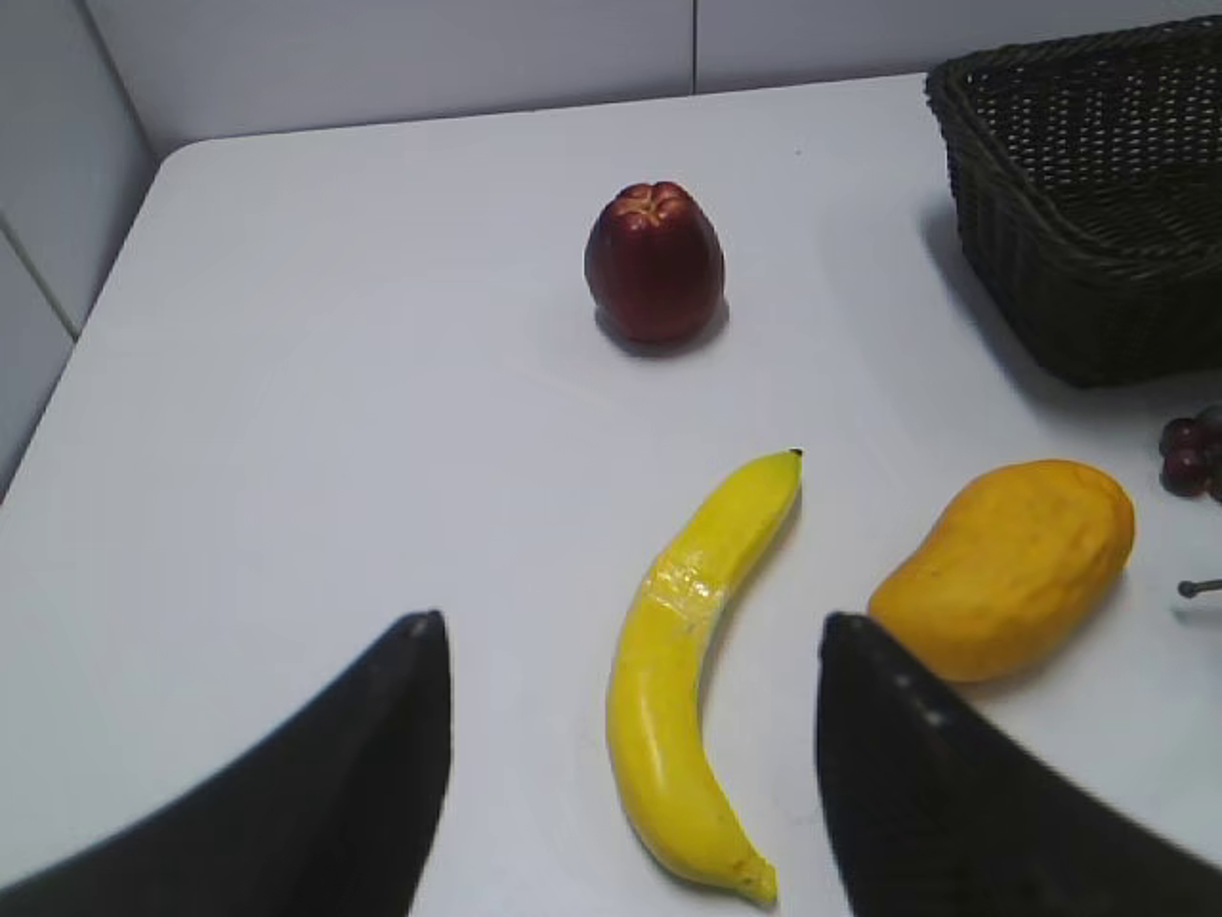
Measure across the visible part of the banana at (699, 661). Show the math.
Physical span ≈ 14.9 cm
Endpoints: (687, 880), (709, 495)
Span in the image = √((709 − 687)² + (880 − 495)²) = 386 px
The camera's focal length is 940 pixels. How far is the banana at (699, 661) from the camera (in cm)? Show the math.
Distance = focal length × physical span ÷ span in the image = 940 × 14.9 ÷ 386 = 36.3 cm
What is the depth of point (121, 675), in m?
0.38
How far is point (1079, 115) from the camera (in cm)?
53.3
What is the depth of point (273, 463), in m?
0.46
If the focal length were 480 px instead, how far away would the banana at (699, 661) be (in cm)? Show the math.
Distance = focal length × physical span ÷ span in the image = 480 × 14.9 ÷ 386 = 18.5 cm
